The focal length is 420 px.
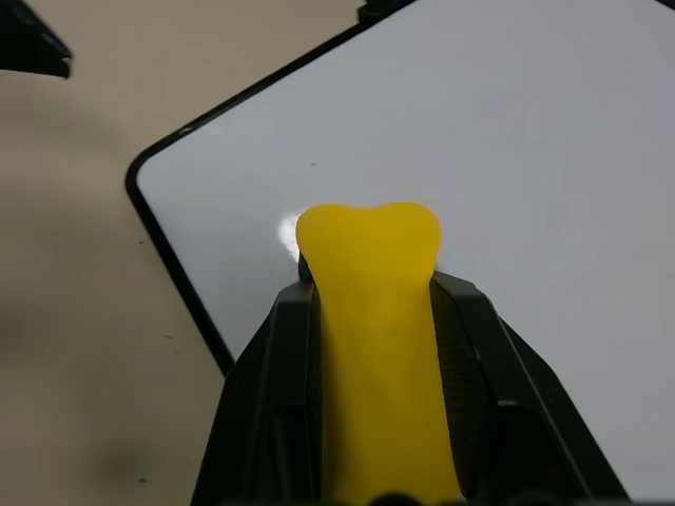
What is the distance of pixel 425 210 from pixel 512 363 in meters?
0.050

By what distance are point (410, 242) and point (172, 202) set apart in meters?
0.087

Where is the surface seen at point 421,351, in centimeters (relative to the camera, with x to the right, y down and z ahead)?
(1.9, 2.1, 8.9)

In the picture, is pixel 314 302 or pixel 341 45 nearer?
pixel 314 302

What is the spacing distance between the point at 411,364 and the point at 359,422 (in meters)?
0.016

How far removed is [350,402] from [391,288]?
0.088 ft

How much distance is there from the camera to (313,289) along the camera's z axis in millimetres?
92

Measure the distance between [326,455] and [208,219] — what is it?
0.288ft

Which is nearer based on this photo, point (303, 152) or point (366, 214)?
point (366, 214)

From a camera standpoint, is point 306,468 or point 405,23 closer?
point 306,468

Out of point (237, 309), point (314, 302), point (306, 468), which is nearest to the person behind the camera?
point (306, 468)

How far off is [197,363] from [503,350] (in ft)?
0.285

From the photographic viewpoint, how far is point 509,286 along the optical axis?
0.120 m

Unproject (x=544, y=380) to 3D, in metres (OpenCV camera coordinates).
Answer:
(0.033, 0.020, 0.065)

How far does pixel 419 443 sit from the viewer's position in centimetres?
8.1

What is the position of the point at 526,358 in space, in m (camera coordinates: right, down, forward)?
(0.032, 0.017, 0.067)

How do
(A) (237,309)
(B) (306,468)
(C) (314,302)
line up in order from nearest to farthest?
(B) (306,468), (C) (314,302), (A) (237,309)

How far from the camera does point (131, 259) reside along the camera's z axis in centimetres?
13.5

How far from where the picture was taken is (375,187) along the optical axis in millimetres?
138

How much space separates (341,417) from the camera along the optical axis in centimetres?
8.3

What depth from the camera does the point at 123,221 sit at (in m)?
0.143

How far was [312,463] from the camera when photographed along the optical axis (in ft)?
0.210

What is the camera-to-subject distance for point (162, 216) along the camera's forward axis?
14.2cm
